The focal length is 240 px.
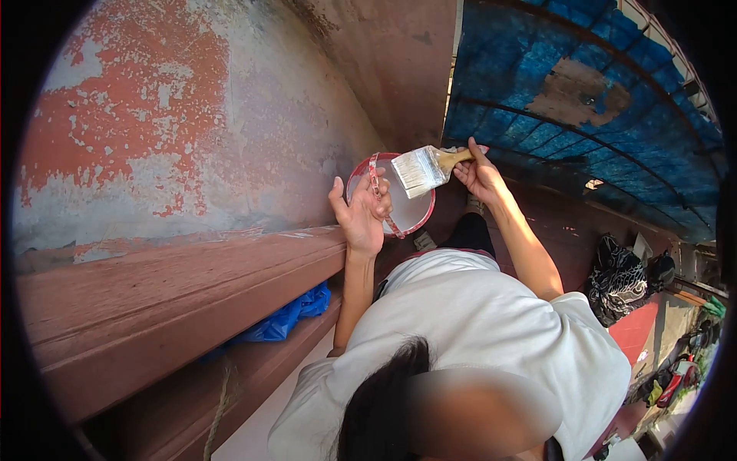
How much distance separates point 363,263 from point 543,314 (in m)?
0.251

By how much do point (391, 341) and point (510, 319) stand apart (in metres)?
0.120

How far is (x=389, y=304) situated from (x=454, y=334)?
0.099 metres

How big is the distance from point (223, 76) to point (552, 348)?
41.4 cm

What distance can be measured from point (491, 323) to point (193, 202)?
32.4 centimetres

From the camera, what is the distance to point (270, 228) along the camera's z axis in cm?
35.3

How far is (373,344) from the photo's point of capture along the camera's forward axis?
231 millimetres

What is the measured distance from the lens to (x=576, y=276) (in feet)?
3.841

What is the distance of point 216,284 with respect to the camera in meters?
0.125

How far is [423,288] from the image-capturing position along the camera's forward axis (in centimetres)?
27.9

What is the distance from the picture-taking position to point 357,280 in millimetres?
356

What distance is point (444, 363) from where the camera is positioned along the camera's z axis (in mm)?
169

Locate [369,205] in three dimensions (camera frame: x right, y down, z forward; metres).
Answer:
(-0.009, -0.040, 0.359)

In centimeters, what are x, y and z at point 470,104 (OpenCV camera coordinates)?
(25.0, -33.1, 51.6)

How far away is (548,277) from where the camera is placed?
315 mm

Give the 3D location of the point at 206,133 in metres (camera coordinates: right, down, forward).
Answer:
(-0.180, -0.105, 0.189)

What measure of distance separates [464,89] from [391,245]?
1.053m

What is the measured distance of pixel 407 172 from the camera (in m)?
0.385
